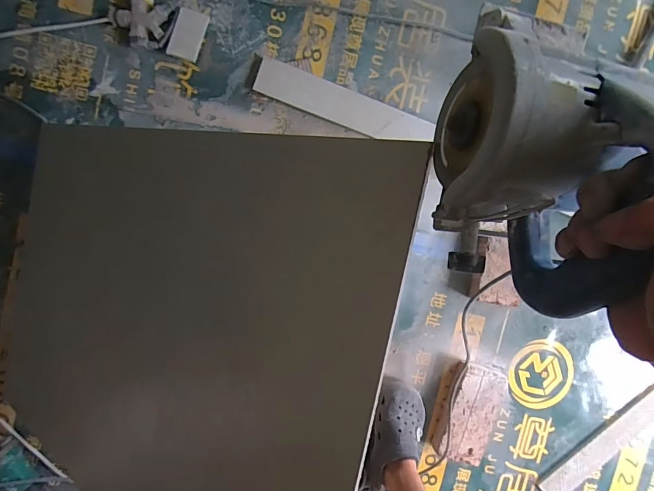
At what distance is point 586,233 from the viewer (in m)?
0.216

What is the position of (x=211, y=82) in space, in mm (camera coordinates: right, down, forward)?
(-245, -347, 797)

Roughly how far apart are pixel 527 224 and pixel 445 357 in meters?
0.661

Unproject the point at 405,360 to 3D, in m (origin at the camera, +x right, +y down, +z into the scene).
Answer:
(0.183, 0.269, 0.860)

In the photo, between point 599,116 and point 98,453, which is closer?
point 599,116

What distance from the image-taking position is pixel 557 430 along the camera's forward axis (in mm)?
902

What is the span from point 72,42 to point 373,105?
0.640 m

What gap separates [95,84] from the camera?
2.586 ft

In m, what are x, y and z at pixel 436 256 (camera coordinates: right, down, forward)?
(0.253, 0.025, 0.852)

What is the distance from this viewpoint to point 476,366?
865 millimetres

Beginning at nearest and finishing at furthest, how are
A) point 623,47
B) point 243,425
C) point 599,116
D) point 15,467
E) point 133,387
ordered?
point 599,116, point 243,425, point 133,387, point 15,467, point 623,47

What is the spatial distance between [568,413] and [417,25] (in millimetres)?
973

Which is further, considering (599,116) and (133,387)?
(133,387)

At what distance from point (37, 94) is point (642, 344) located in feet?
3.415

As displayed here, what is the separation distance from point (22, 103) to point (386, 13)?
31.18 inches

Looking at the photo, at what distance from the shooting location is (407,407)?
813 mm

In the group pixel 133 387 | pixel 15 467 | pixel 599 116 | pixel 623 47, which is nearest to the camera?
pixel 599 116

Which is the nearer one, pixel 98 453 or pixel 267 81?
pixel 98 453

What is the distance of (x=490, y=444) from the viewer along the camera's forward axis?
88.6cm

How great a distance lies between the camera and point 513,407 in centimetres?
88.6

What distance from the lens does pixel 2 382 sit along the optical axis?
803 mm

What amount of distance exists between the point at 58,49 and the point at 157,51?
0.669 feet

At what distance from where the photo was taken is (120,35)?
2.526ft
